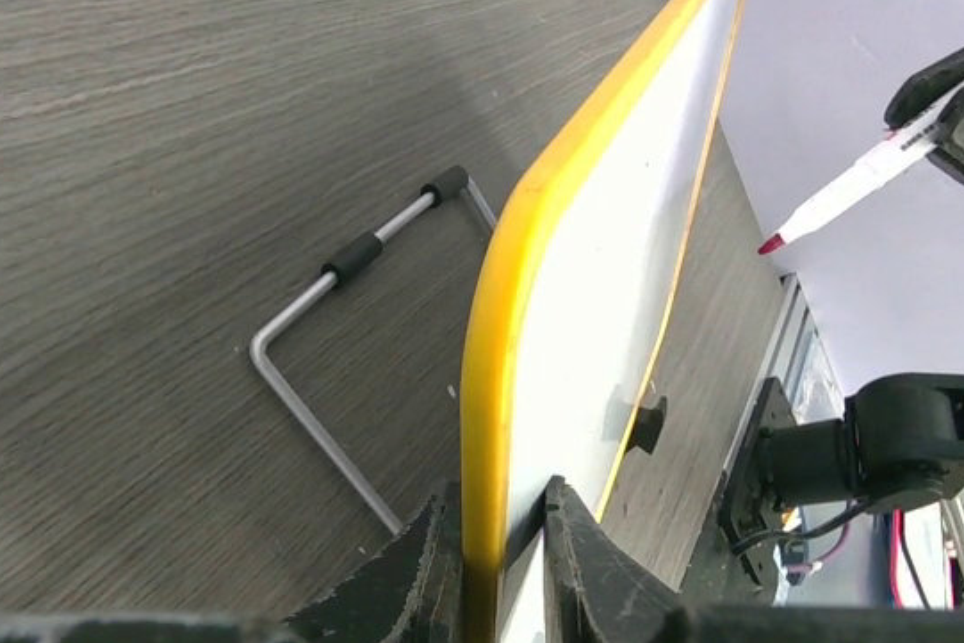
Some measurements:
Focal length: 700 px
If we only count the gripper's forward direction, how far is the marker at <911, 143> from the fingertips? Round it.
9 cm.
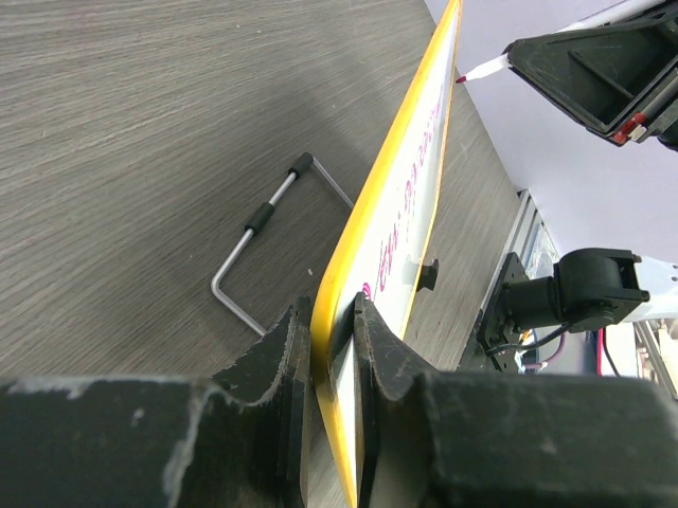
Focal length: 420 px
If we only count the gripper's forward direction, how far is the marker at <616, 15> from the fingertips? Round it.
20 cm.
